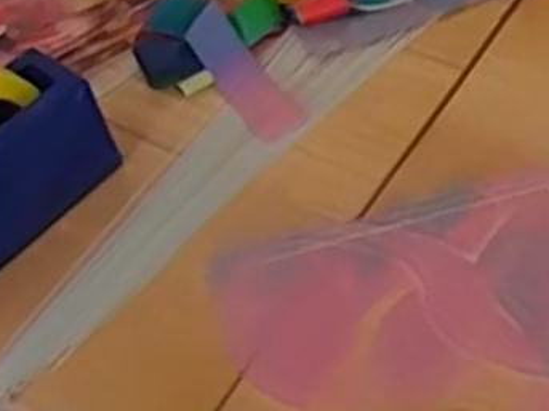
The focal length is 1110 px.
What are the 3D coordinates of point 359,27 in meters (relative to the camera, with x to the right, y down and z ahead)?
(0.071, -0.149, 0.927)

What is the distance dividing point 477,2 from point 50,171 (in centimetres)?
38.0

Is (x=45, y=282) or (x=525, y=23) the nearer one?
(x=45, y=282)

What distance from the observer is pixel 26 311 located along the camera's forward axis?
79.3 centimetres

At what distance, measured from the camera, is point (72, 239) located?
0.83 metres

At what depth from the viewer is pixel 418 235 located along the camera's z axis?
79.2 cm

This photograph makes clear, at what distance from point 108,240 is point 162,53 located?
0.611 ft

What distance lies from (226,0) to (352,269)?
31.5 cm

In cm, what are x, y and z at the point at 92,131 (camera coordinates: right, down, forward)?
(-13.5, -5.5, 83.7)

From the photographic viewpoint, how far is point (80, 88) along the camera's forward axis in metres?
0.82

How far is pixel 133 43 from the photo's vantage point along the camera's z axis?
94.1 centimetres

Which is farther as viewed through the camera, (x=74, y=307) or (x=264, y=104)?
(x=264, y=104)

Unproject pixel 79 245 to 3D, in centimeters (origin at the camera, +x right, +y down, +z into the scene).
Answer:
(-14.1, 2.9, 82.3)

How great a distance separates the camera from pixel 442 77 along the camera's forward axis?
0.89 m

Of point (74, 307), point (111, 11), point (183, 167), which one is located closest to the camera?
point (74, 307)

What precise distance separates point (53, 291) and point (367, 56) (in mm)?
316

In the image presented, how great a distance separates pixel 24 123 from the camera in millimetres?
789

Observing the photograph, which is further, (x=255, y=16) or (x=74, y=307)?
(x=255, y=16)

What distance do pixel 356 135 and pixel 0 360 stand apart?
305 mm

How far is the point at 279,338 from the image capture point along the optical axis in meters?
0.76

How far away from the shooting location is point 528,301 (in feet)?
2.45

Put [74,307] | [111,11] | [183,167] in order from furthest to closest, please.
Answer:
[111,11]
[183,167]
[74,307]

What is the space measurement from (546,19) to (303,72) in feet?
0.68
